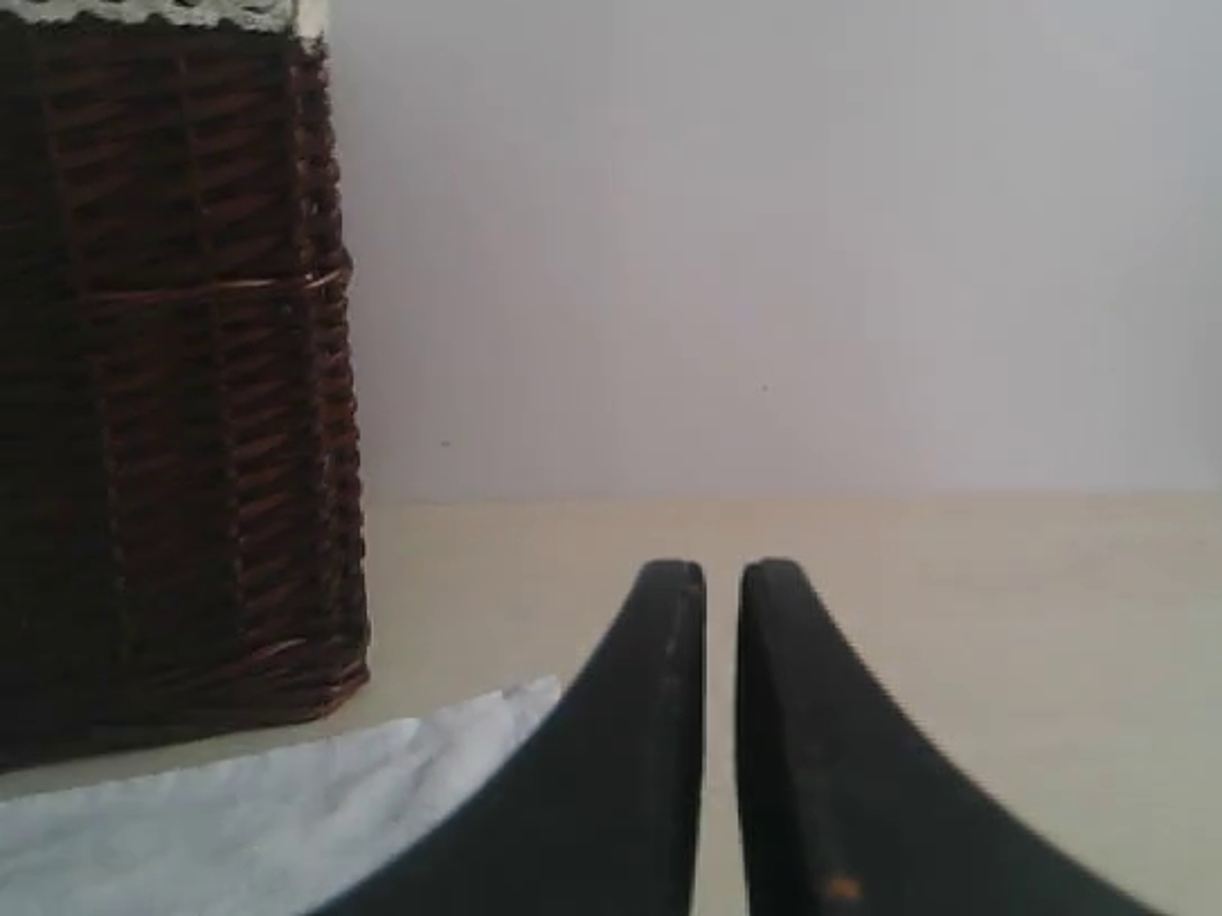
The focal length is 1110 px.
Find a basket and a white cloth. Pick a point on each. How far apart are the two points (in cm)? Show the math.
Basket: pixel (183, 590), depth ~ 49.3 cm
White cloth: pixel (262, 836), depth ~ 45.2 cm
Offset across the image ~ 10.3 cm
Depth offset = 49.3 - 45.2 = 4.1 cm
Distance = sqrt(offset across the image**2 + depth offset**2) = sqrt(10.3**2 + 4.1**2) = 11.1 cm
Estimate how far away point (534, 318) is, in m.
0.73
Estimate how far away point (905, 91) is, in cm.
68.9
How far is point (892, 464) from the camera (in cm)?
78.1
